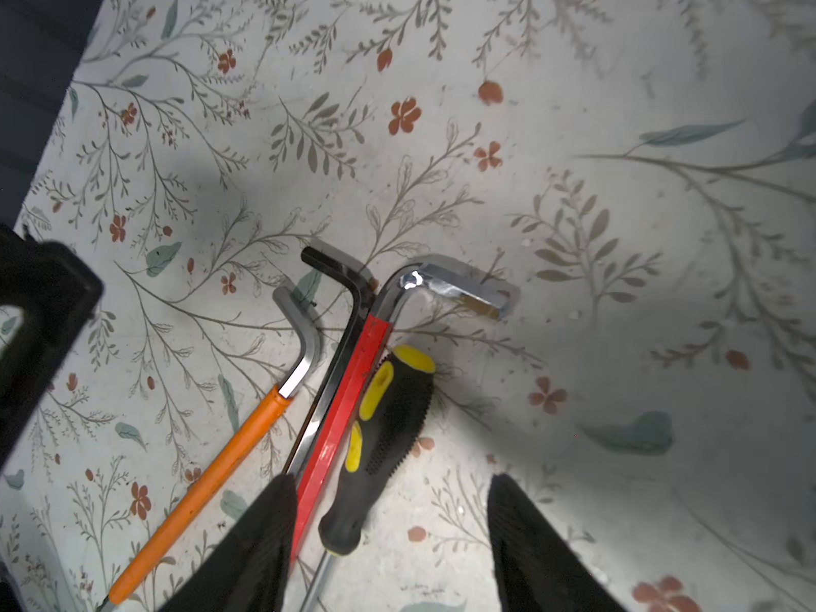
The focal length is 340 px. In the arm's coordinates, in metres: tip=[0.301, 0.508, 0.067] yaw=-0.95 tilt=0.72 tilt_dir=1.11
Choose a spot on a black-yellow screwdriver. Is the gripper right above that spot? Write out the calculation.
Black-yellow screwdriver: pixel (388, 424)
Where the gripper would land: (437, 447)
Error right in the image ≈ -0.011 m
Error up in the image ≈ 0.012 m
Image right, in the arm's axes = (cos(yaw), sin(yaw)) = (cos(-0.95), sin(-0.95)) = (0.582, -0.813)
Image up, in the arm's axes = (-sin(yaw), cos(yaw)) = (0.813, 0.582)
Move = error right × image right + error up × image up = -0.011 × (0.582, -0.813) + 0.012 × (0.813, 0.582) = (0.003, 0.016) m
Goal = tip + move = (0.301, 0.508) + (0.003, 0.016) = (0.304, 0.524) m
Distance to move = √(0.003² + 0.016²) = 0.016 m
Lined up (within 0.02 m)? 0.016 < 0.02, so yes
